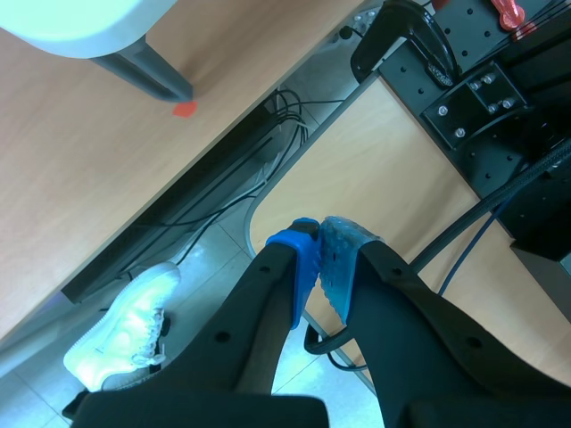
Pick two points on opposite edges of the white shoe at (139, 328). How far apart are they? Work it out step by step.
Actual size: about 23.7 cm
Edge pixels: (87, 387), (171, 293)
Apparent size = sqrt((171 - 87)^2 + (387 - 293)^2) = 126 px
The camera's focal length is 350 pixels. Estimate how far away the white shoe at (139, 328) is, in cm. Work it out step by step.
Depth = focal length * actual size / apparent size = 350 * 23.7 / 126 = 65.8 cm
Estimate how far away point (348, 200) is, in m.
0.40
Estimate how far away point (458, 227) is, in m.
0.36
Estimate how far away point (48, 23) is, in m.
0.18
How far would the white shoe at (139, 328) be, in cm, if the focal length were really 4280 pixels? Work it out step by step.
Depth = focal length * actual size / apparent size = 4280 * 23.7 / 126 = 805.0 cm
